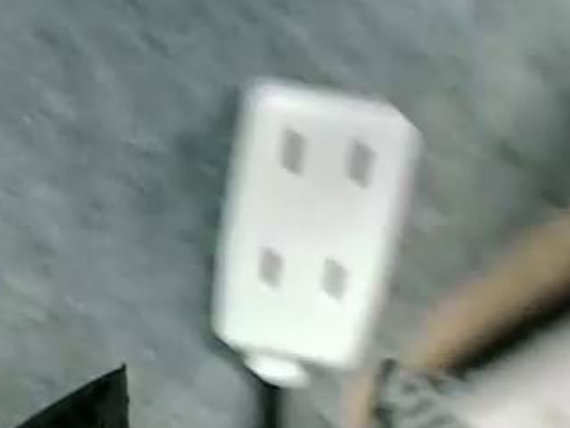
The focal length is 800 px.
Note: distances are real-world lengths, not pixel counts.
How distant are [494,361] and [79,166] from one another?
9.4 cm

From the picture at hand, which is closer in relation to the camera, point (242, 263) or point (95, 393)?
point (95, 393)

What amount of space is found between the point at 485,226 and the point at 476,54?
33mm

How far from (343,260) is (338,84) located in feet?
0.111

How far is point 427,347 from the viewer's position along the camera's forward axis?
173 mm

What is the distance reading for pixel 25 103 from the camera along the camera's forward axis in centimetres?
15.7

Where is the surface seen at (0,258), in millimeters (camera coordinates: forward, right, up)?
(167, -61, -9)

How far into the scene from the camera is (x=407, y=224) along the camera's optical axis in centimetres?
16.6

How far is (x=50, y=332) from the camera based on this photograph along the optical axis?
0.567 feet

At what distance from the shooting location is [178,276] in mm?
169

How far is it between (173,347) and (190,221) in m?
0.030

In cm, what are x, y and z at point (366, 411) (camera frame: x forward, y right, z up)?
(17.7, 1.8, -4.3)

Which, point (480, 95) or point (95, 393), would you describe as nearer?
point (95, 393)

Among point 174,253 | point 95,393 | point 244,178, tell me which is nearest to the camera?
point 95,393

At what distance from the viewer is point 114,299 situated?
170 mm

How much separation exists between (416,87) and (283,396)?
71 millimetres

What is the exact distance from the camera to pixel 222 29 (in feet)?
0.504

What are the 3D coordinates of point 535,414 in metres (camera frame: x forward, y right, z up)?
(0.160, 0.048, -0.039)

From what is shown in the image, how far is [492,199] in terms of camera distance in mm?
164

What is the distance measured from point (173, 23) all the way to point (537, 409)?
0.101m

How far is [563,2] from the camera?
6.05 inches

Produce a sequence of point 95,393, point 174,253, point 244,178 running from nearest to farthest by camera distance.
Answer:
point 95,393, point 244,178, point 174,253
